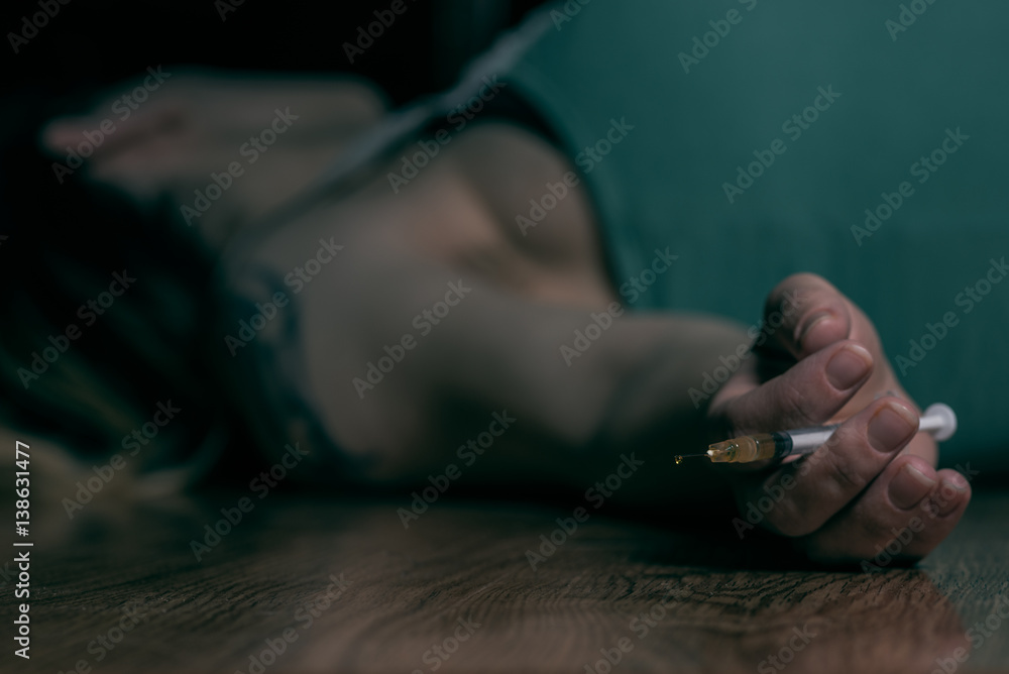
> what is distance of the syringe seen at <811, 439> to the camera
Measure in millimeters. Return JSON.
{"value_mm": 527}
